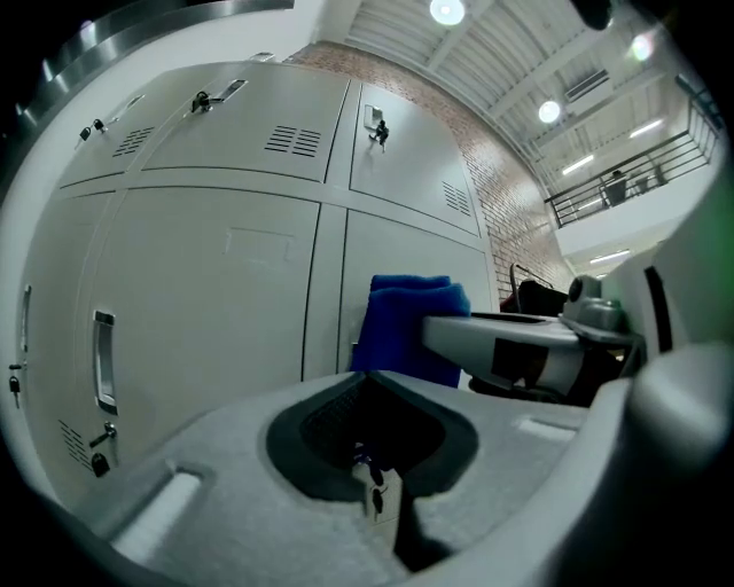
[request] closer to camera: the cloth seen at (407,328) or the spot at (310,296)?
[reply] Pretty sure it's the cloth seen at (407,328).
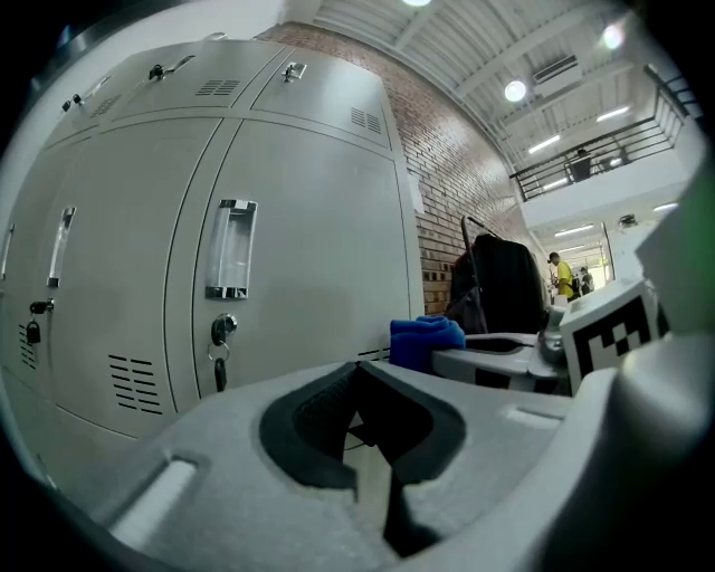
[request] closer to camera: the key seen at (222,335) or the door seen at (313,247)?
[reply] Pretty sure it's the key.
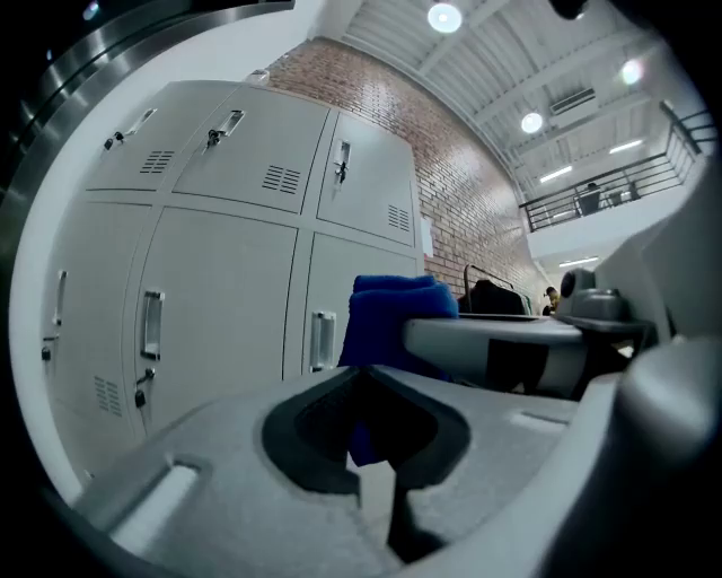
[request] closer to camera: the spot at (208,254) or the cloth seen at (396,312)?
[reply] Pretty sure it's the cloth seen at (396,312).
